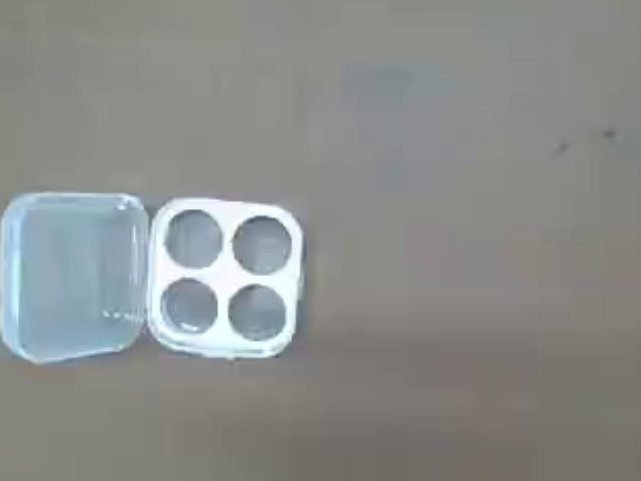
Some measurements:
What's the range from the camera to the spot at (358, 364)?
Roughly 56.8 centimeters from the viewpoint.

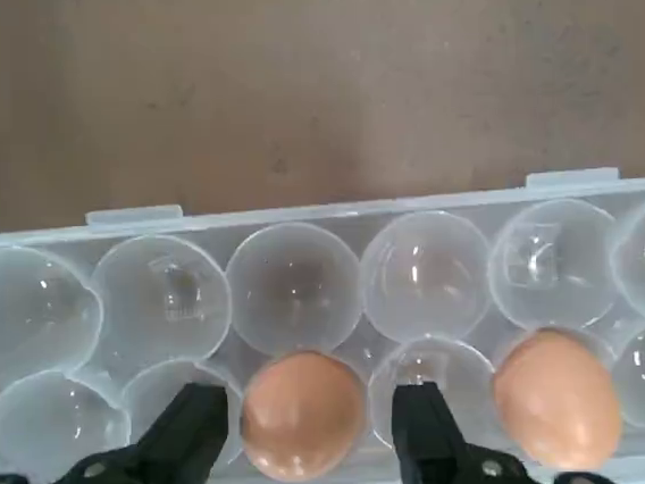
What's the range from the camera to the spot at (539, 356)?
Roughly 15.5 centimeters from the viewpoint.

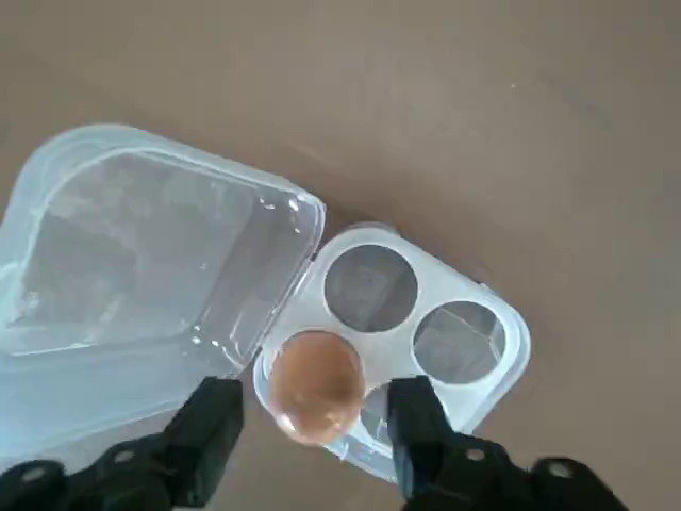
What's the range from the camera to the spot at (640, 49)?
Roughly 17.6 centimeters from the viewpoint.

